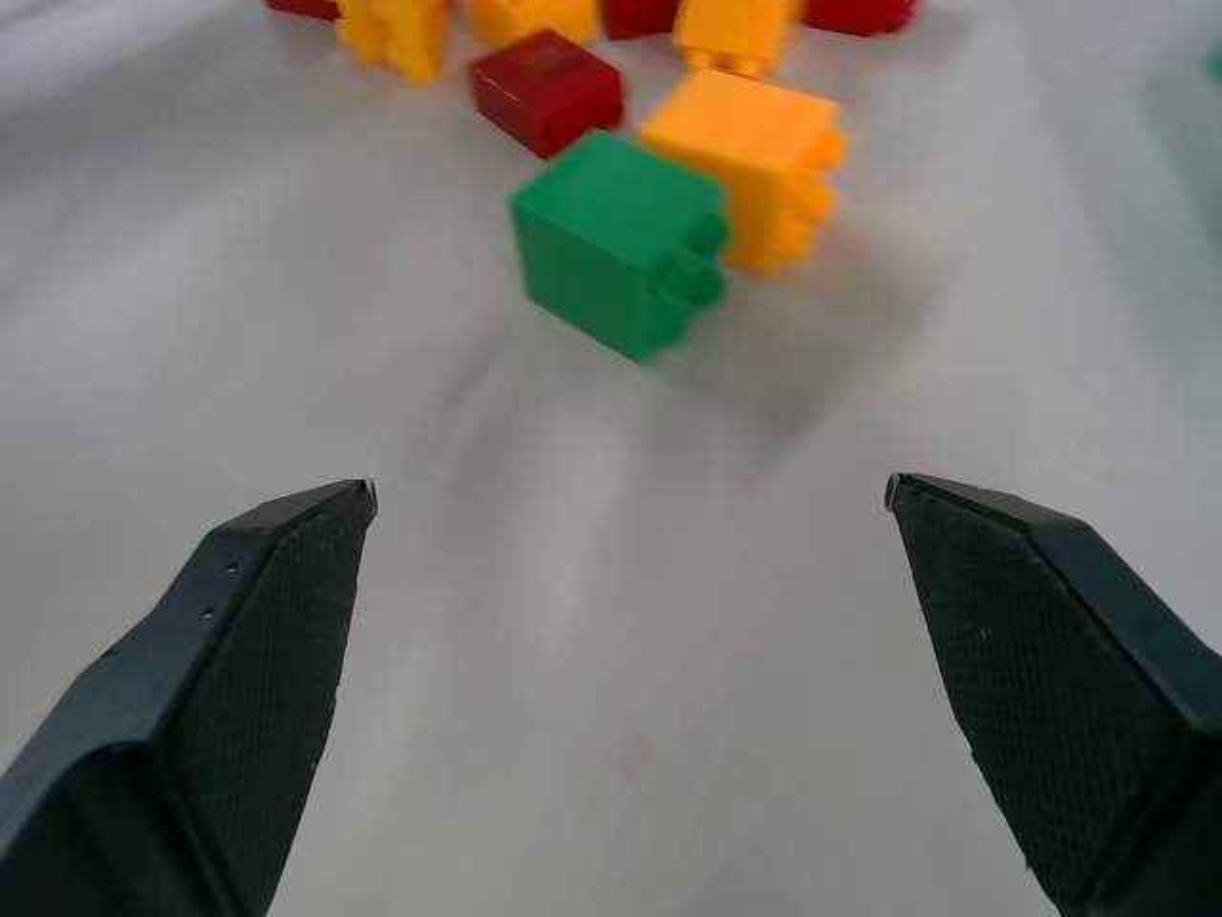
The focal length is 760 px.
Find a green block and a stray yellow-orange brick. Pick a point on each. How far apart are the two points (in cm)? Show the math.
Green block: at (621, 228), depth ≈ 15.9 cm
Stray yellow-orange brick: at (760, 138), depth ≈ 17.3 cm
Difference in the image plane ≈ 4.1 cm
Depth difference = 17.3 - 15.9 = 1.4 cm
Straight-line distance = √(difference in the image plane² + depth difference²) = √(4.1² + 1.4²) = 4.3 cm
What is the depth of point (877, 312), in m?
0.178
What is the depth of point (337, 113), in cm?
23.8
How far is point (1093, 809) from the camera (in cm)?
6.4
